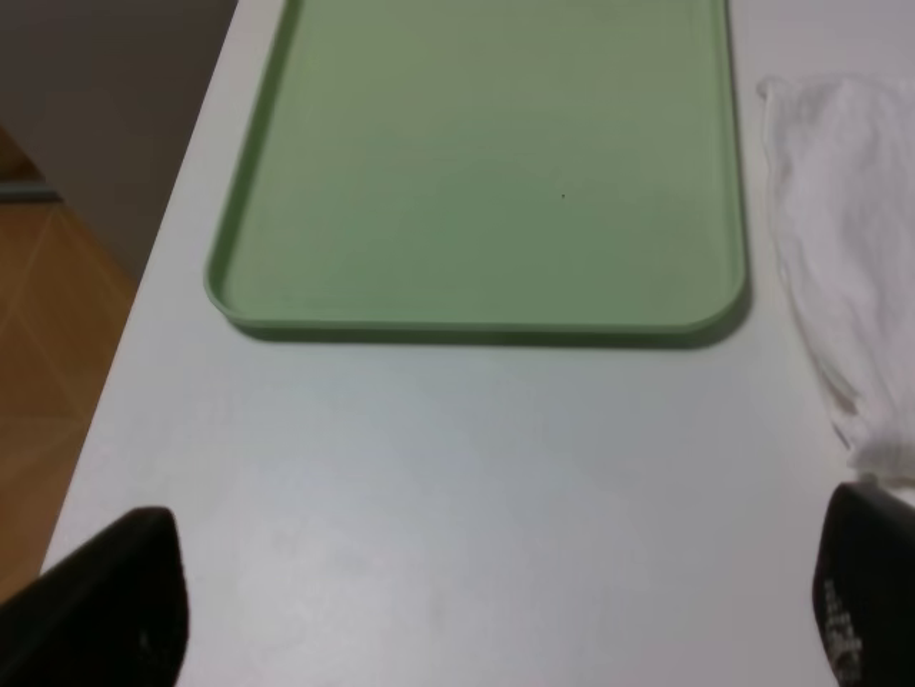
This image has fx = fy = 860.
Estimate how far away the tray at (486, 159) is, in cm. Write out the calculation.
Real size ≈ 25.5 cm
Edges: (236, 173), (738, 173)
Size in pixels = 738 - 236 = 502 px
Depth = focal length × real size / size in pixels = 860 × 25.5 / 502 = 43.7 cm
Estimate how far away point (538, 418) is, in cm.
37.2
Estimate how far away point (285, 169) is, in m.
0.464
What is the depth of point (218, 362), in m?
0.407
